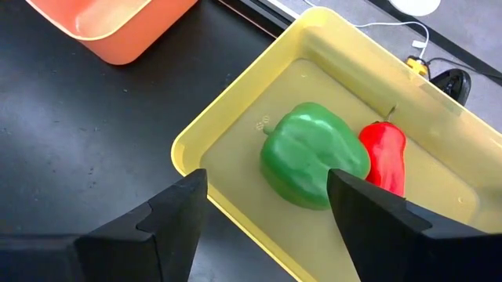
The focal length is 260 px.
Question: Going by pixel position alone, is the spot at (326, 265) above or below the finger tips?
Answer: Below

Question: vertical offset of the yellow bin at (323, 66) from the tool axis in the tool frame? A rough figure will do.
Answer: Up by 33 mm

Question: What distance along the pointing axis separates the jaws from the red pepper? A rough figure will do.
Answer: 118 mm

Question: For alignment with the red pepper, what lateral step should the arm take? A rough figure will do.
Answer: Right by 108 mm

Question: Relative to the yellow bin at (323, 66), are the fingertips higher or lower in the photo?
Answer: Lower

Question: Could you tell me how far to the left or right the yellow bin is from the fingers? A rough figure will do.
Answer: Right by 67 mm

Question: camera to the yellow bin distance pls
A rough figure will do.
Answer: 271 mm

